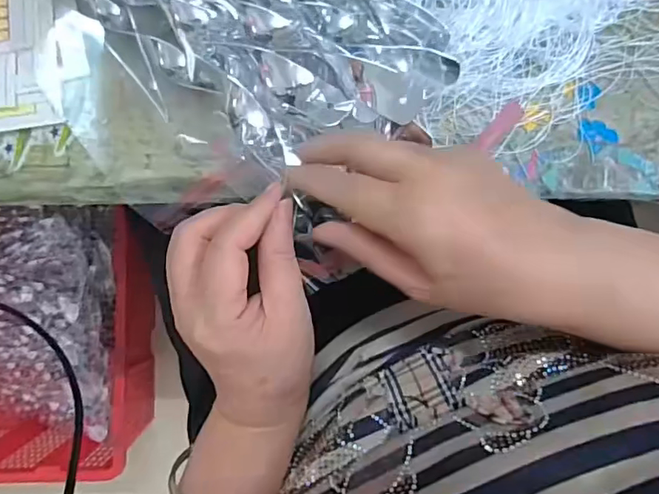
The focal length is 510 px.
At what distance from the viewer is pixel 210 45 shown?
0.989 feet

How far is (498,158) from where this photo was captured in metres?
0.343

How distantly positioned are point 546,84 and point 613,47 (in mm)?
54

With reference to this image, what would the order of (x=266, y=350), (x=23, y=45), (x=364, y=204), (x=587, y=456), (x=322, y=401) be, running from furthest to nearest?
(x=23, y=45) > (x=322, y=401) > (x=266, y=350) > (x=364, y=204) > (x=587, y=456)

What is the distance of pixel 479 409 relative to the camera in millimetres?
227

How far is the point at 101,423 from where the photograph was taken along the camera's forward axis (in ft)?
2.899

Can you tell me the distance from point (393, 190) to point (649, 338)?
0.406ft

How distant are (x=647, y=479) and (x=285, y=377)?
0.510 ft

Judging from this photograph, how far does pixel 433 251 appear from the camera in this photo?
225 mm

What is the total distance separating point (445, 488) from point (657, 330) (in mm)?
110

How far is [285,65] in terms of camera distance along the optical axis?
0.290 m

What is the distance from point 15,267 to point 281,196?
2.536ft

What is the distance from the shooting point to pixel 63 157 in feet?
1.173

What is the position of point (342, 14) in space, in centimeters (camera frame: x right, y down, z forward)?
(0.9, -15.1, 31.5)

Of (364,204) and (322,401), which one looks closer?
(364,204)

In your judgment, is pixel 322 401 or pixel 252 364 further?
pixel 322 401

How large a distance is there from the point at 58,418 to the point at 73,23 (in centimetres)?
75.6

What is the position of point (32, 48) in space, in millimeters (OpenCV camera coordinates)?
(-205, -139, 347)

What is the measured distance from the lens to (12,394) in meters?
0.922

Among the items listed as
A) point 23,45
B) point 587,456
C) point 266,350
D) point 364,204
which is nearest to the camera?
point 587,456

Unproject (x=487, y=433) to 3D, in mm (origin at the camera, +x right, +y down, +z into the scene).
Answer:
(63, 73, 215)

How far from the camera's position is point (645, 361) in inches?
8.76

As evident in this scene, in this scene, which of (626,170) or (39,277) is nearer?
(626,170)
